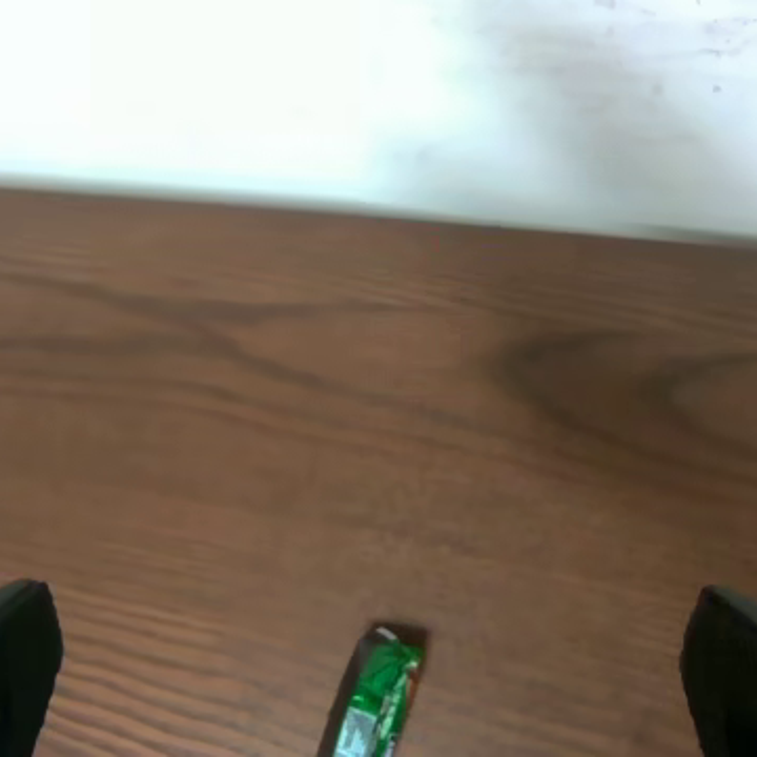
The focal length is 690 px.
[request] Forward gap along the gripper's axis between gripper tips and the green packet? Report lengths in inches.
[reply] 5.9 inches.
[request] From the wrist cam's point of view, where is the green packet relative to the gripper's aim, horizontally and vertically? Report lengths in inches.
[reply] Right by 0.1 inches; down by 8.2 inches.
